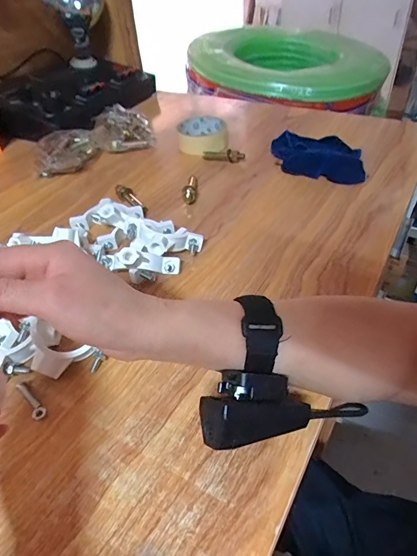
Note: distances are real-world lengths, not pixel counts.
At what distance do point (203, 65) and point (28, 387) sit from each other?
92.5 cm

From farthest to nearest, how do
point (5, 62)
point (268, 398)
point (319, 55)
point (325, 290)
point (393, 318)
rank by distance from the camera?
point (319, 55), point (5, 62), point (325, 290), point (393, 318), point (268, 398)

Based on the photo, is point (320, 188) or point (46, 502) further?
point (320, 188)

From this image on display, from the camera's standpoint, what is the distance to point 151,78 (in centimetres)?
86.8

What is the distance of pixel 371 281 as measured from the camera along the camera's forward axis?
1.296 feet

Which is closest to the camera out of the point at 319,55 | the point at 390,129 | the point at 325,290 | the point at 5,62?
the point at 325,290

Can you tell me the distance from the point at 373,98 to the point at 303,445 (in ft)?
3.02

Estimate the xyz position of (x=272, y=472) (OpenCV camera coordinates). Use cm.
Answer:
(4.3, 13.1, 26.1)

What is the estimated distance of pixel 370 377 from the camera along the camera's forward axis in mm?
266

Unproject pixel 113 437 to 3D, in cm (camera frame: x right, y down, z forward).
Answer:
(-7.0, 11.7, 28.5)

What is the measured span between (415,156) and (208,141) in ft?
1.04

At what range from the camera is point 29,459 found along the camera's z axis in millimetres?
276

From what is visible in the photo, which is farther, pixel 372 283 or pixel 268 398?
pixel 372 283

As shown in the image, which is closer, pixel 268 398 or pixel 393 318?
pixel 268 398

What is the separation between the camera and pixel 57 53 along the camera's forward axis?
34.09 inches

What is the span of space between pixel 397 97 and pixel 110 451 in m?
0.91

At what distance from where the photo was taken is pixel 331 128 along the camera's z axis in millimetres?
747

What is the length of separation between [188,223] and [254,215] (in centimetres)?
8.6

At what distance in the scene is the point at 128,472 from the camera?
0.27 m

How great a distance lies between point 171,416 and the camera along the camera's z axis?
0.967ft

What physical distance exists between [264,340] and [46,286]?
13.7 cm

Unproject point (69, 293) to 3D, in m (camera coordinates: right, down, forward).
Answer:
(-0.077, 0.008, 0.214)

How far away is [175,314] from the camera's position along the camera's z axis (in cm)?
23.9
